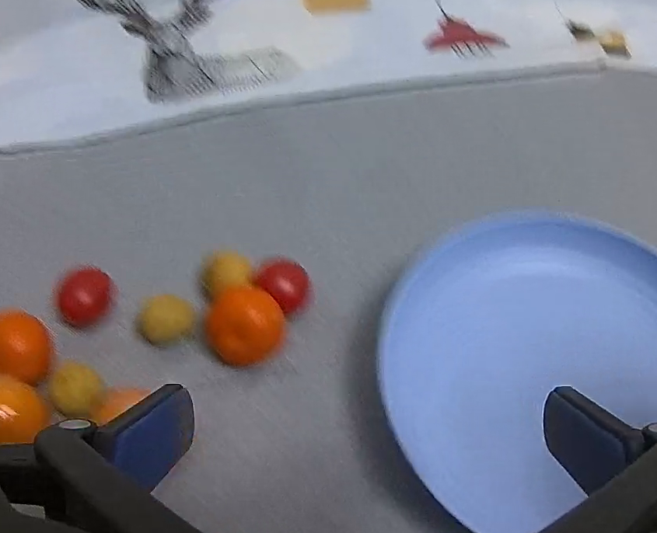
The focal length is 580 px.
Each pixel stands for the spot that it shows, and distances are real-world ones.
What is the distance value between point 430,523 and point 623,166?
11.66 inches

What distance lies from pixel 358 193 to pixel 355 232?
0.106 ft

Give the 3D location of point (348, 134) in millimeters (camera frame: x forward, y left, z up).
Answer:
(390, -13, 90)

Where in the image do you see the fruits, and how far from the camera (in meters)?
[163, 320], 0.277 meters

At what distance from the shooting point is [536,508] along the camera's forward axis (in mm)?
227

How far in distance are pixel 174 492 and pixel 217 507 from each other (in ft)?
0.07

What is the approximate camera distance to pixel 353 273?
1.046 ft

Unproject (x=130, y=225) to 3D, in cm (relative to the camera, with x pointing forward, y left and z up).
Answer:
(33.5, 12.0, 2.4)

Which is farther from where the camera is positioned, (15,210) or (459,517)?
(15,210)

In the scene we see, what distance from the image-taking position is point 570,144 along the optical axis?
15.46 inches

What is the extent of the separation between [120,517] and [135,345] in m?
0.23

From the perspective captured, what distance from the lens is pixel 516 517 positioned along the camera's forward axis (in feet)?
0.73

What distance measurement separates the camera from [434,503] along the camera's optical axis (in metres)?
0.23

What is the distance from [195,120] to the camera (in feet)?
1.31

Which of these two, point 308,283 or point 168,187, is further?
point 168,187

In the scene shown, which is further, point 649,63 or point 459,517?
point 649,63

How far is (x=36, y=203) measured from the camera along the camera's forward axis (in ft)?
1.11

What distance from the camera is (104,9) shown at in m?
0.45
